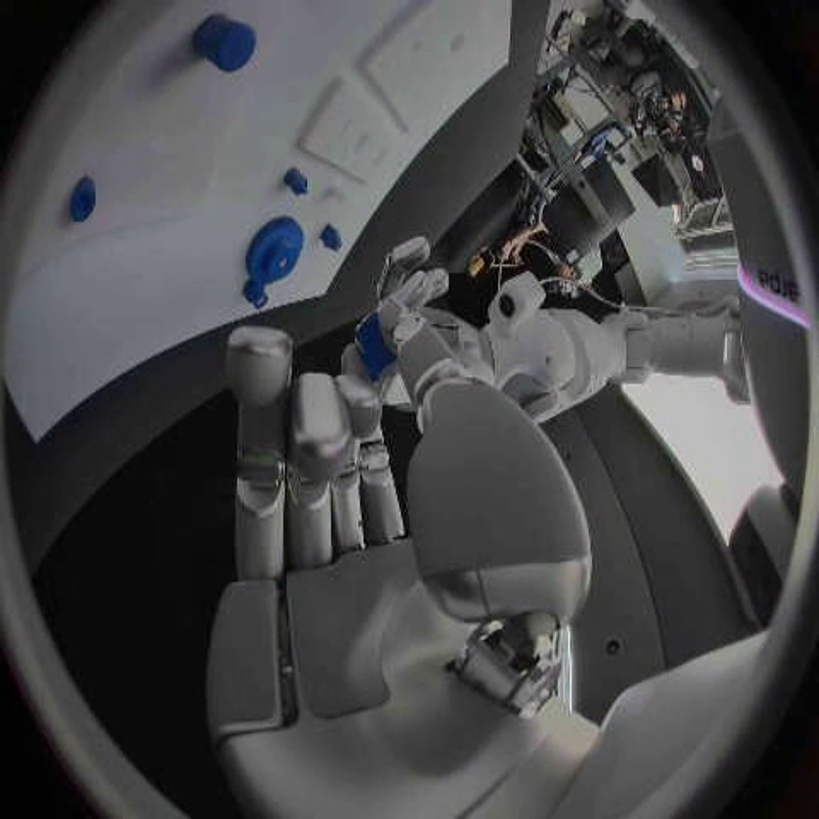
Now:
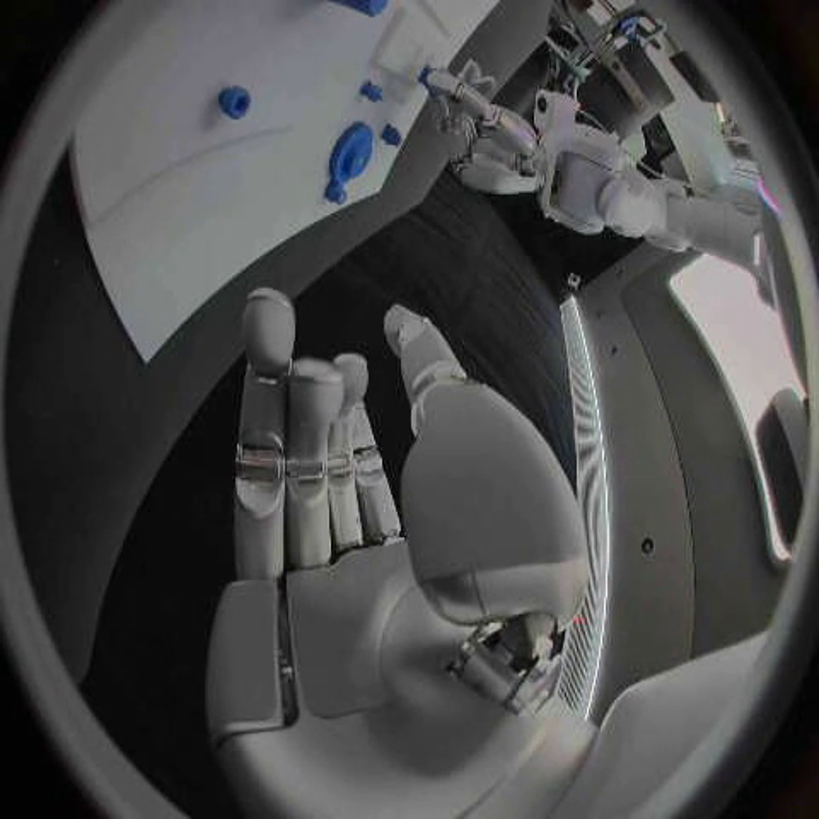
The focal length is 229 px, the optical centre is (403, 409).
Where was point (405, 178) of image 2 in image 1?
[356, 284]
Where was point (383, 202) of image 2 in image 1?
[328, 306]
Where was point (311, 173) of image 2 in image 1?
[220, 268]
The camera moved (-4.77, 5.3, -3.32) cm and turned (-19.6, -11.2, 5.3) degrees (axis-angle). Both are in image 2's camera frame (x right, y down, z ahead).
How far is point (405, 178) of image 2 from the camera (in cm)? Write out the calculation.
Match in image 1: (356, 284)
Lens distortion: too large to triangulate
Depth ~ 39.8 cm
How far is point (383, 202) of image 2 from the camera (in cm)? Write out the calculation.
Match in image 1: (328, 306)
Lens distortion: too large to triangulate
Depth ~ 39.7 cm
